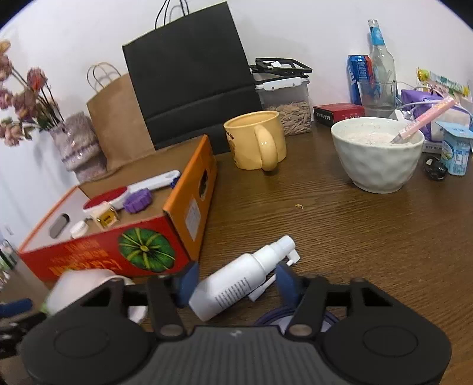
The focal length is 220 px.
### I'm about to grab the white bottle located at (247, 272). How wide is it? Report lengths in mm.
approx. 27 mm

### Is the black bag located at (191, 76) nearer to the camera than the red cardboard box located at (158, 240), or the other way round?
the red cardboard box

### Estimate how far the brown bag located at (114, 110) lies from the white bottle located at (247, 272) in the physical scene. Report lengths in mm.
approx. 539 mm

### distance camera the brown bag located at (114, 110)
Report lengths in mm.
approx. 457 mm

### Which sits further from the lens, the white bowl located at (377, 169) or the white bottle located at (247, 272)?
the white bowl

